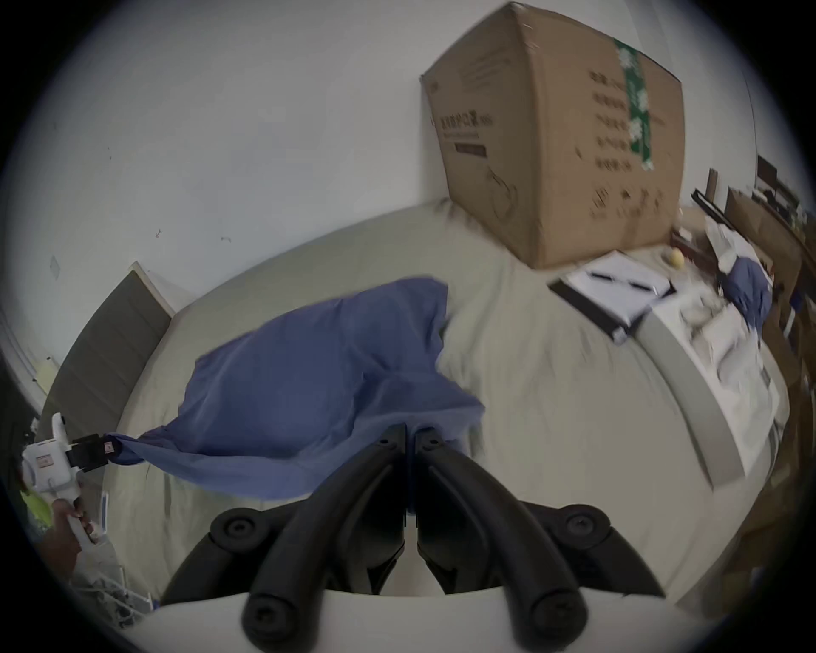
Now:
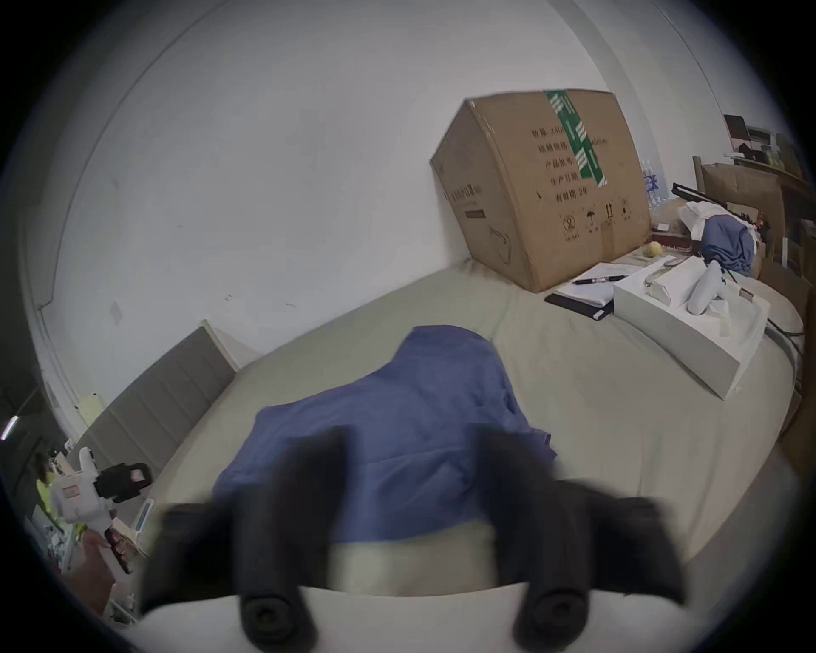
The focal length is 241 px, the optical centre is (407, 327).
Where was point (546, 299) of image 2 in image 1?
[551, 286]
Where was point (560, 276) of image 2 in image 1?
[569, 256]
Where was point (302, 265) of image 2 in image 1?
[242, 190]
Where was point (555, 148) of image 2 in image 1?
[612, 105]
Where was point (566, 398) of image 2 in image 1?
[571, 463]
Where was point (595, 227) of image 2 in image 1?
[625, 211]
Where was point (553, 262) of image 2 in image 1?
[567, 239]
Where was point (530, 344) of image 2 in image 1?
[532, 360]
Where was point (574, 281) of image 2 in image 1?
[588, 271]
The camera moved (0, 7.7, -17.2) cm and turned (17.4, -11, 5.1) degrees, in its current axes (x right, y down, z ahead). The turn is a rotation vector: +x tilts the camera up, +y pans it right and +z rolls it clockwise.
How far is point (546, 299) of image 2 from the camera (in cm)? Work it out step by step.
In image 1: (551, 286)
Lens distortion: too large to triangulate
Depth ≈ 50.3 cm
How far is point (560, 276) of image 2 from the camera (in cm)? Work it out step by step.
In image 1: (569, 256)
Lens distortion: too large to triangulate
Depth ≈ 53.8 cm
